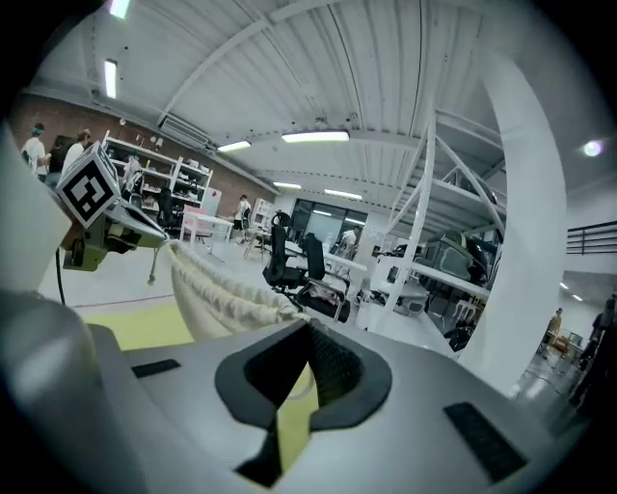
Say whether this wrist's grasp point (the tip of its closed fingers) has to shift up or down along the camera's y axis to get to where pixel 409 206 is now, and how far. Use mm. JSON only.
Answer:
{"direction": "up", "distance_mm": 349}

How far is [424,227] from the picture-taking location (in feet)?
4.11

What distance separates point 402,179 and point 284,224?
10.300ft

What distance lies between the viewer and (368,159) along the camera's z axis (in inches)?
106.52

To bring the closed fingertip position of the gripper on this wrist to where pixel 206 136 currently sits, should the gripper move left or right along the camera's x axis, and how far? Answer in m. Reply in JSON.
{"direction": "left", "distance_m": 2.737}

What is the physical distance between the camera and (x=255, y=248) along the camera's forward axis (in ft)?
15.14

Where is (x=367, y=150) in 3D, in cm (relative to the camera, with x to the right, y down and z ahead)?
(111.6, -191.5, 242.4)

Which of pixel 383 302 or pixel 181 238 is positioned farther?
pixel 181 238

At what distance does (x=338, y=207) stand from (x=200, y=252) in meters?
4.25

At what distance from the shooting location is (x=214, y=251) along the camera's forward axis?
3.04m

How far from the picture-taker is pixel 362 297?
8.292 feet

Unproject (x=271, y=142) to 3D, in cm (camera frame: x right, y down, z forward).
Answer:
(-86.3, -235.1, 273.2)

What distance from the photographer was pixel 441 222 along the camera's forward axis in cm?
95.2

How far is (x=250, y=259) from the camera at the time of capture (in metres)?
3.52

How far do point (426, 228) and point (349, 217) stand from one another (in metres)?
3.73

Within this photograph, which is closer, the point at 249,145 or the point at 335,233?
the point at 249,145

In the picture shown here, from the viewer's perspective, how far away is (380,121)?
5.223ft

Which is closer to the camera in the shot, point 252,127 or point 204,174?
point 252,127

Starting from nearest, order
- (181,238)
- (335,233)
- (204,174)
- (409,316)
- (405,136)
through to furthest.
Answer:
(409,316), (405,136), (181,238), (204,174), (335,233)

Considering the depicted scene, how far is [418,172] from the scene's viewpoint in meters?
1.04

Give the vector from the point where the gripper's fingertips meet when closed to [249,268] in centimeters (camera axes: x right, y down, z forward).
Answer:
(-125.0, 35.0, 273.1)

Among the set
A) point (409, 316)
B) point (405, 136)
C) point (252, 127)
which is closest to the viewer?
point (409, 316)

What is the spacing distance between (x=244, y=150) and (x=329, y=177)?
8.890ft

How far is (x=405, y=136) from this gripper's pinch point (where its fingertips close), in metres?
2.74

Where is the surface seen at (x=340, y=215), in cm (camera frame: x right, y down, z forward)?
(103.4, -114.3, 485.6)

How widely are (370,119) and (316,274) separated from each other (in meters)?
2.31

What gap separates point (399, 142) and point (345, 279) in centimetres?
214.1
